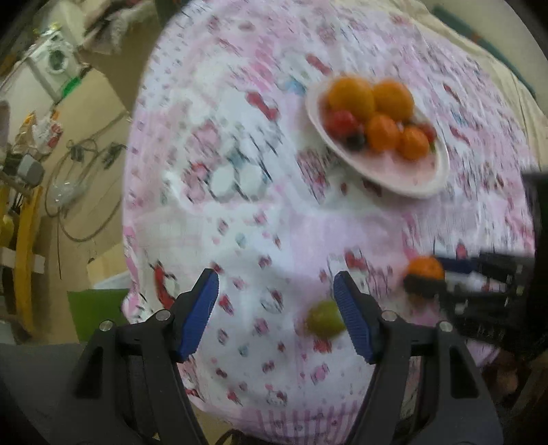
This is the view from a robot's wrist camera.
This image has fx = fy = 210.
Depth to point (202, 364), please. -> approximately 12.5 centimetres
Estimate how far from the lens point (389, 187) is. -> approximately 16.6 centimetres
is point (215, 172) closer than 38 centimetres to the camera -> yes
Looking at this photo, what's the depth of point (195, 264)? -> approximately 14.8 centimetres
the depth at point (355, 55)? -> approximately 25.9 centimetres
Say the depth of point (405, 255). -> approximately 17.6 centimetres
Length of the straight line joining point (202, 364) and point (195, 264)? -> approximately 8.0 centimetres
